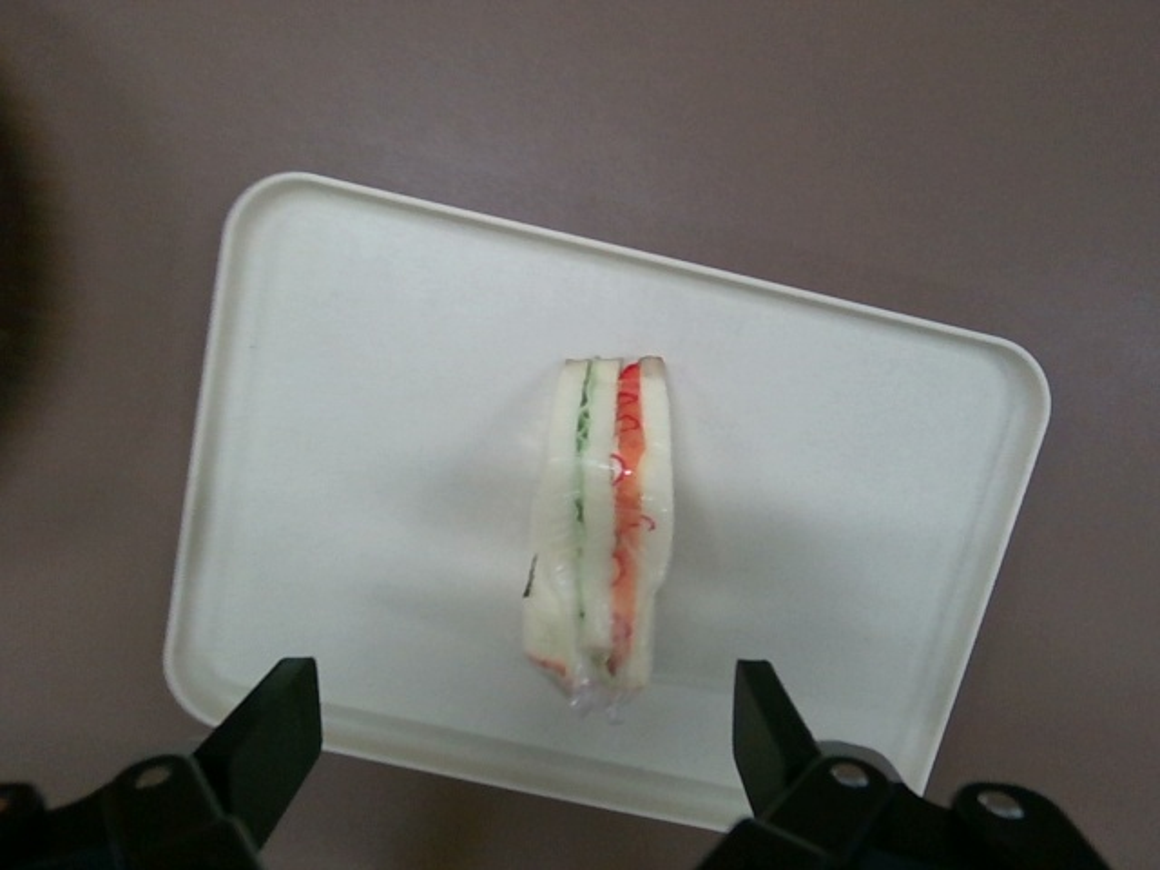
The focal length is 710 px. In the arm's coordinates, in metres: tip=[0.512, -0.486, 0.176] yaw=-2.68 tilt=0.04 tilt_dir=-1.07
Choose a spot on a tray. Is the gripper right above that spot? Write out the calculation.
Tray: pixel (856, 443)
Going straight down, the gripper lands at: (552, 543)
Error right in the picture ≈ 0.140 m
Error up in the picture ≈ 0.028 m
Picture right, in the arm's axes = (cos(yaw), sin(yaw)) = (cos(-2.68), sin(-2.68)) = (-0.895, -0.445)
Picture up, in the arm's axes = (-sin(yaw), cos(yaw)) = (0.445, -0.895)
Move = error right × picture right + error up × picture up = 0.140 × (-0.895, -0.445) + 0.028 × (0.445, -0.895) = (-0.113, -0.087) m
Target = tip + move = (0.512, -0.486) + (-0.113, -0.087) = (0.399, -0.573) m
Distance to move = √((-0.113)² + (-0.087)²) = 0.143 m
Lined up (within 0.02 m)? 0.143 ≥ 0.02, so no
